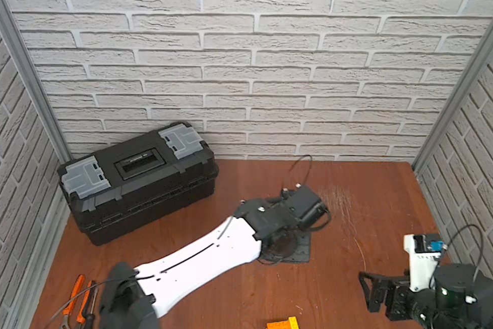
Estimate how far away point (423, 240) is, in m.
0.566
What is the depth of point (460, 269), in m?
0.494
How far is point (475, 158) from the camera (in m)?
0.991
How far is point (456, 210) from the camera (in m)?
1.072
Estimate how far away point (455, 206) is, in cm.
107.2
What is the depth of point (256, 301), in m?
0.936
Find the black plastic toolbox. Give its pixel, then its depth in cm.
(169, 172), 98.0 cm
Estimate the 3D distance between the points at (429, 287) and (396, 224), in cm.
54.5
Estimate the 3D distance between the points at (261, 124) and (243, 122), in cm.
5.6
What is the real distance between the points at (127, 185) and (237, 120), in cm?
40.8
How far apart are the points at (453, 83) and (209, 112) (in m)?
0.702
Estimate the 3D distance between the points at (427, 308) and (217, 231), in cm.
33.5
